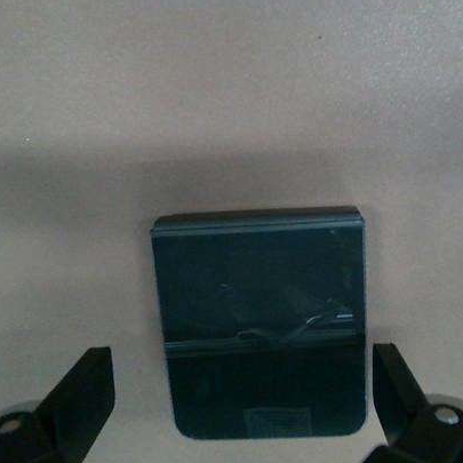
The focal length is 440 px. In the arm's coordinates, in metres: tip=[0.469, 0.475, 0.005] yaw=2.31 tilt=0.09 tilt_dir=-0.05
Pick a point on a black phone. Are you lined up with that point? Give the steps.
Black phone: pixel (258, 305)
Spot straight below the gripper: (243, 353)
Gap right in the picture ≈ 0.008 m
Gap up in the picture ≈ 0.025 m
Picture right, in the arm's axes = (cos(yaw), sin(yaw)) = (cos(2.31), sin(2.31)) = (-0.674, 0.739)
Picture up, in the arm's axes = (-sin(yaw), cos(yaw)) = (-0.739, -0.674)
Move = gap right × picture right + gap up × picture up = 0.008 × (-0.674, 0.739) + 0.025 × (-0.739, -0.674) = (-0.024, -0.011) m
New position = tip + move = (0.469, 0.475) + (-0.024, -0.011) = (0.445, 0.464) m
Length of the move = √((-0.024)² + (-0.011)²) = 0.026 m
Lined up (within 0.02 m)? 0.026 ≥ 0.02, so no
